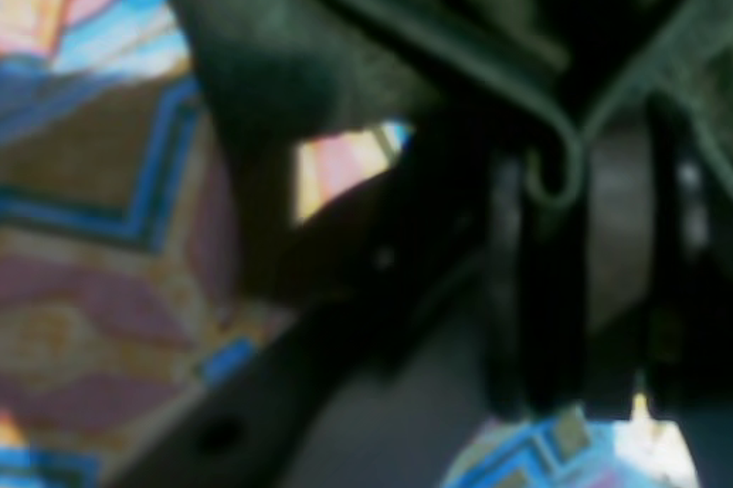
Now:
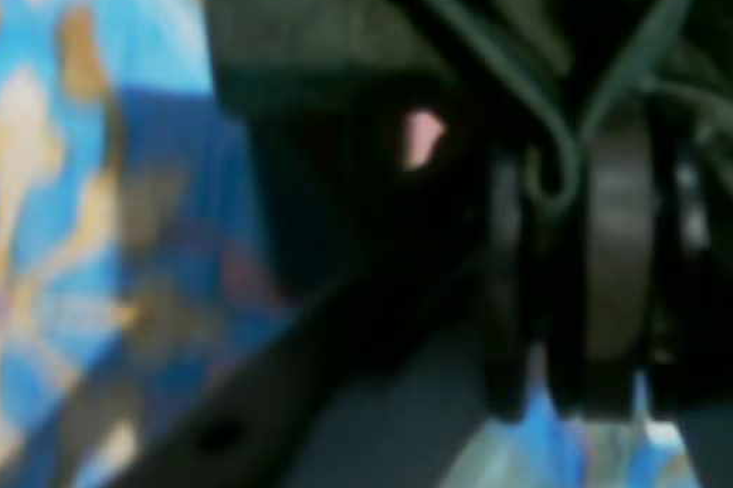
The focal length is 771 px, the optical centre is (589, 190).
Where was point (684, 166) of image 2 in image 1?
on the gripper
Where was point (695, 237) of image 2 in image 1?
on the gripper
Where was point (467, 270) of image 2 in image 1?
on the gripper
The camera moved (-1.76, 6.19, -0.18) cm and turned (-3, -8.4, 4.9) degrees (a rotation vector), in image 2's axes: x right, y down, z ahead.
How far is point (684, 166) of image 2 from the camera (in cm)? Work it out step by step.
Same point in image 1: it moves with the camera, so can't triangulate
Depth ≈ 9.6 cm
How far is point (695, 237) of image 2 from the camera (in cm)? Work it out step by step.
Same point in image 1: it moves with the camera, so can't triangulate
Depth ≈ 9.0 cm
